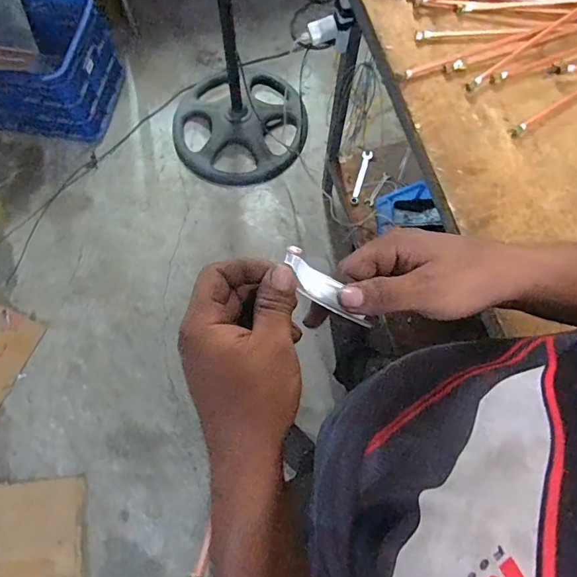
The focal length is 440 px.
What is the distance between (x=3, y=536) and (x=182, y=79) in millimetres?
1754

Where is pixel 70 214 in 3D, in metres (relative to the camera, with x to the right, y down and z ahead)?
(-0.771, -0.264, 1.506)

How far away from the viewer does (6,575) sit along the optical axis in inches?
45.28

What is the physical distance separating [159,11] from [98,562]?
1900mm

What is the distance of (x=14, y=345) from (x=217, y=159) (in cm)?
93.3

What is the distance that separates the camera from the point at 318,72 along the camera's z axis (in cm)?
163.9

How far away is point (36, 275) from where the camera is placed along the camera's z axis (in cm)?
143.1

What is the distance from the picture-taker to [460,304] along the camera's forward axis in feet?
0.94

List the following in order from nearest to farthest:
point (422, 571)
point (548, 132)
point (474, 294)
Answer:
point (422, 571), point (474, 294), point (548, 132)

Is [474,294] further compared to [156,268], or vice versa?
[156,268]

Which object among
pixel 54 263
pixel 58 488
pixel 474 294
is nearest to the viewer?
pixel 474 294

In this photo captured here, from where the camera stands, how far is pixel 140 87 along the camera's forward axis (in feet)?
6.08

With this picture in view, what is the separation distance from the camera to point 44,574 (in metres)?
1.15

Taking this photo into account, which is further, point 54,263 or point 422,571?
point 54,263

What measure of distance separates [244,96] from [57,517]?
1428 mm

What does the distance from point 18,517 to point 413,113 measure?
4.669ft

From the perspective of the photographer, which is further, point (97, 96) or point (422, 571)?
point (97, 96)

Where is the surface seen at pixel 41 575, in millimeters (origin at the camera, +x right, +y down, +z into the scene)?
(-675, 783, 1151)

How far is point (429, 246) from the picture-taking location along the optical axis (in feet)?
0.98

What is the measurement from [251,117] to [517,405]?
1473 mm

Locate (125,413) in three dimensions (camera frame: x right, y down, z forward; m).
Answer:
(-0.506, 0.385, 1.327)

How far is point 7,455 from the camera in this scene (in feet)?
4.20

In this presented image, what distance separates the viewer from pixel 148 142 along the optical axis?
1.57 metres
